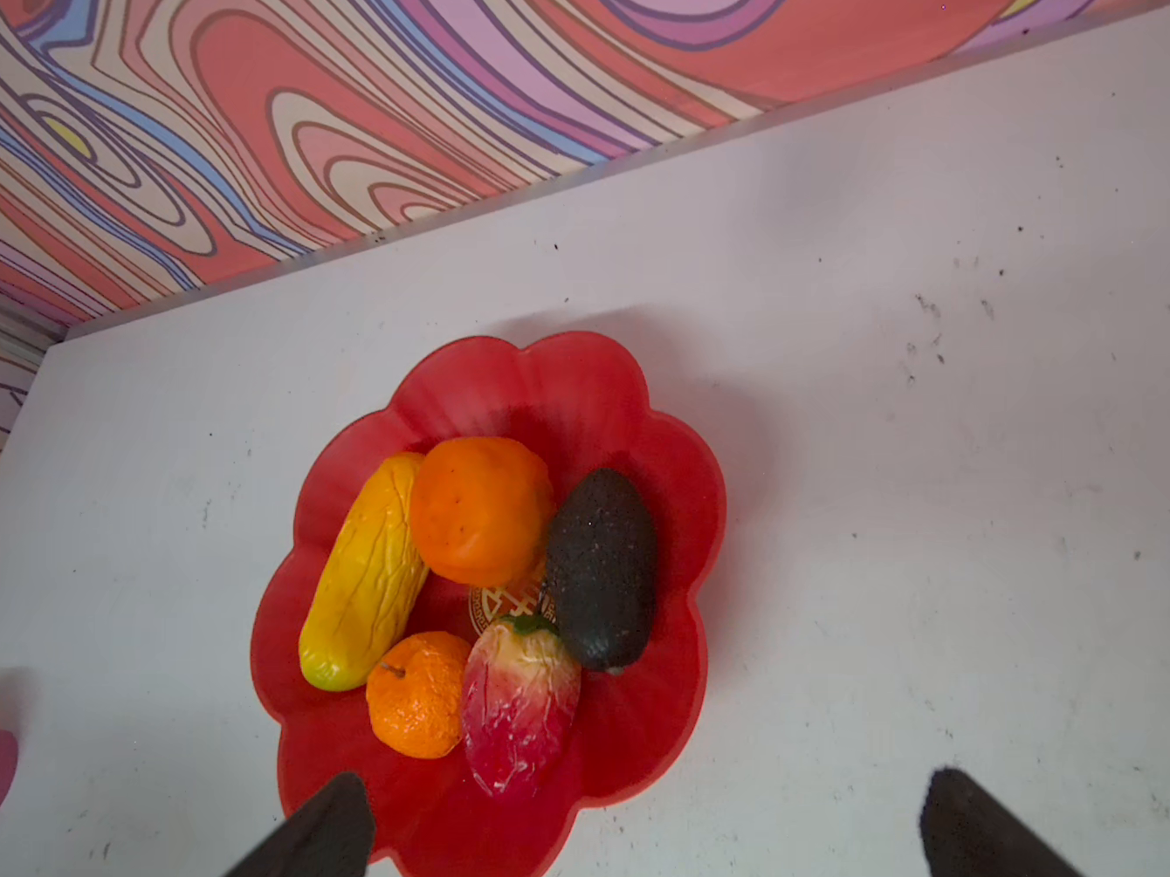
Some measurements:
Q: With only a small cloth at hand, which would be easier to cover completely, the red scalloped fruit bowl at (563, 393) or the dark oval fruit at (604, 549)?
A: The dark oval fruit
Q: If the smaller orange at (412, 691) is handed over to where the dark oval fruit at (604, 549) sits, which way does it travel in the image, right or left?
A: Right
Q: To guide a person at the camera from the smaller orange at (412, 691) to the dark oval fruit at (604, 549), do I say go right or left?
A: Right
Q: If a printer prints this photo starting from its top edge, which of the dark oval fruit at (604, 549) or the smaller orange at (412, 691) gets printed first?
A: The dark oval fruit
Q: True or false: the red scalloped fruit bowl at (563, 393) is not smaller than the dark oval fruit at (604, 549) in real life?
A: True
